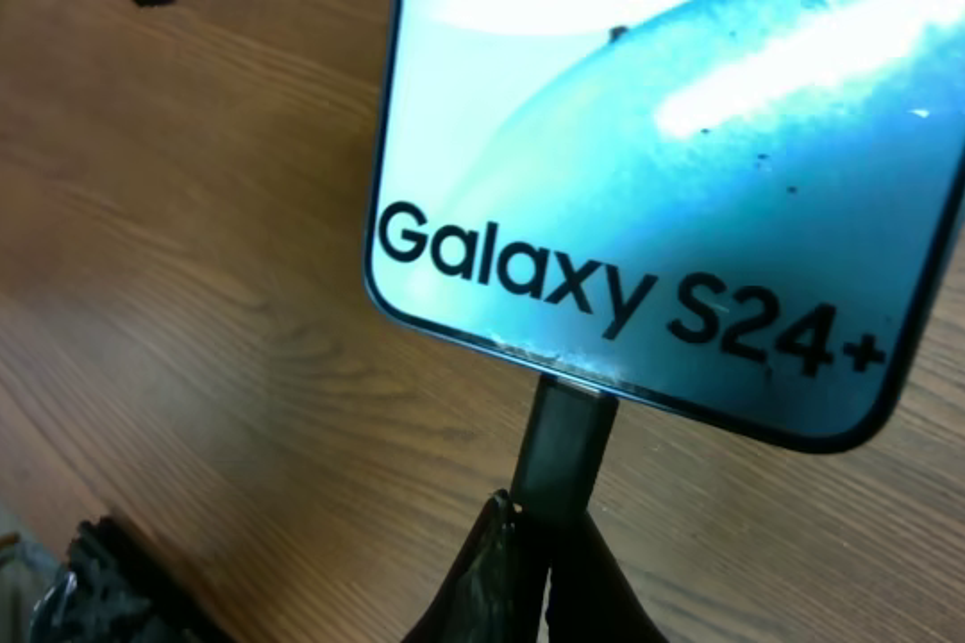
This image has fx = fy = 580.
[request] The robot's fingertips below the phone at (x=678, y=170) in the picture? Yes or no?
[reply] yes
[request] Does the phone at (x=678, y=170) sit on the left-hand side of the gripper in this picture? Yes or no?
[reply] no
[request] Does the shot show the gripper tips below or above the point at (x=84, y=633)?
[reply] above
